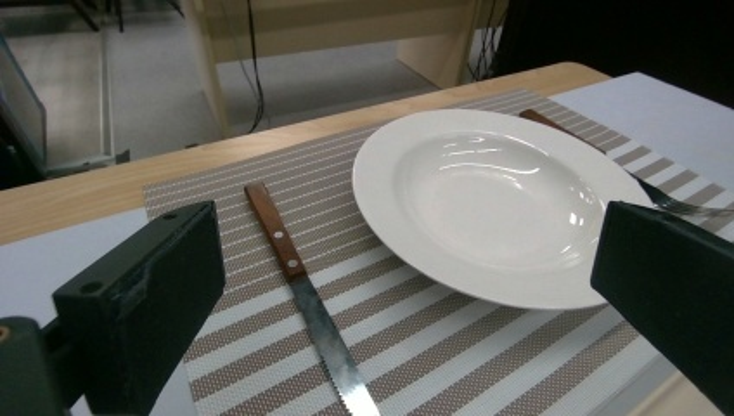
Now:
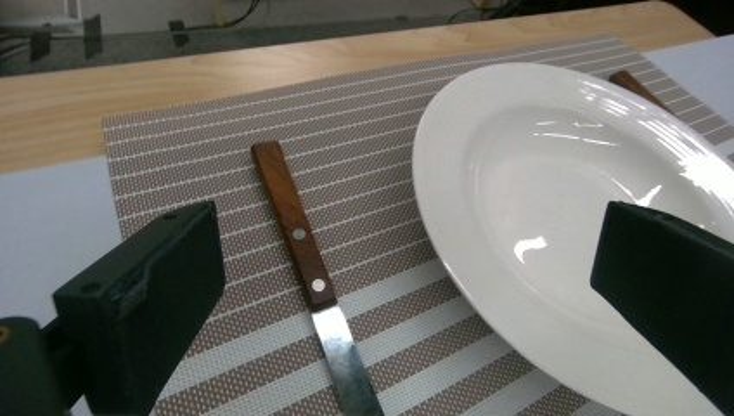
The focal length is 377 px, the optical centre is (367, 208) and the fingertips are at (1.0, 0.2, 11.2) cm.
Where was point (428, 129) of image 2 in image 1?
[364, 157]
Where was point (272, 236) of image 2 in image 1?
[261, 242]
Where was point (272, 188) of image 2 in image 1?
[259, 210]
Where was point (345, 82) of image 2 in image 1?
[313, 144]
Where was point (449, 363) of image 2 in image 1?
[395, 308]
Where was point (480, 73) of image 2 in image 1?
[403, 120]
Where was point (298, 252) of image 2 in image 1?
[278, 246]
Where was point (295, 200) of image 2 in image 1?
[275, 214]
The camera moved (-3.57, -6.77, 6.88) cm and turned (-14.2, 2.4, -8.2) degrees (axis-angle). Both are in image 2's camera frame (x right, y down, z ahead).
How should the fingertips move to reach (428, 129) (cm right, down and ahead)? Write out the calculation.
Match in image 1: (364, 157)
Lens distortion: small
Without the rotation = (364, 157) rotated by (14.2, -2.4, 8.2) degrees = (362, 56)
Parallax in y = 56 - 129 = -73 px
Pixels from centre = 56 - 208 = -152 px
Depth = (focal length × move down - pixels from centre × move ahead) / parallax = (377 × (-6.77) - (-152) × 6.88) / (-73) = (-2552.29 - (-1045.76)) / (-73) = -1506.53 / (-73) = 20.6 cm
Right of the camera = (x - centre x) × depth / focal length = (428 - 367) × 20.6 / 377 = 3.3 cm
Down from the camera = (y - centre y) × depth / focal length = (129 - 208) × 20.6 / 377 = -4.3 cm
Offset = (right, down, depth) - fingertips = (3.3, -4.3, 20.6) - (1.0, 0.2, 11.2) = (2.3, -4.5, 9.4) cm
Between the fingers? no
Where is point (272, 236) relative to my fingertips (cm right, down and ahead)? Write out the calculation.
Match in image 1: (261, 242)
Lens distortion: small
Without the rotation = (261, 242) rotated by (14.2, -2.4, 8.2) degrees = (245, 131)
Parallax in y = 131 - 236 = -105 px
Pixels from centre = 131 - 208 = -77 px
Depth = (focal length × move down - pixels from centre × move ahead) / parallax = (377 × (-6.77) - (-77) × 6.88) / (-105) = (-2552.29 - (-529.76)) / (-105) = -2022.53 / (-105) = 19.3 cm
Right of the camera = (x - centre x) × depth / focal length = (272 - 367) × 19.3 / 377 = -4.9 cm
Down from the camera = (y - centre y) × depth / focal length = (236 - 208) × 19.3 / 377 = 1.4 cm
Offset = (right, down, depth) - fingertips = (-4.9, 1.4, 19.3) - (1.0, 0.2, 11.2) = (-5.9, 1.2, 8.1) cm
Between the fingers? no
